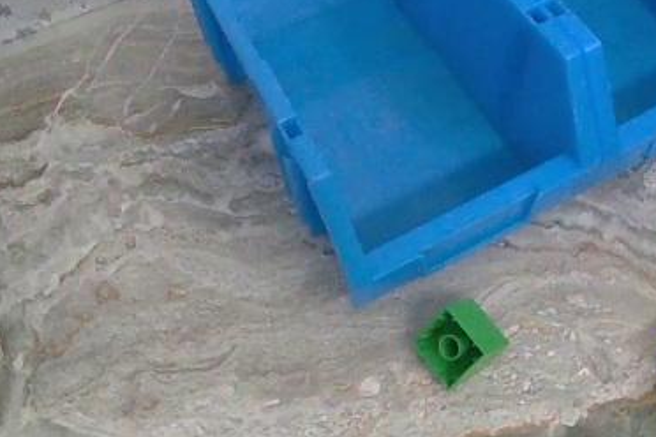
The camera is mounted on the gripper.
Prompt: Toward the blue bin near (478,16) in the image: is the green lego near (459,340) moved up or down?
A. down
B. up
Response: B. up

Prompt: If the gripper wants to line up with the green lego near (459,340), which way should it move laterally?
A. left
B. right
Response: B. right

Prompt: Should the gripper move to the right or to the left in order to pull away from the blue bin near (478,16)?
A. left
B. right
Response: A. left

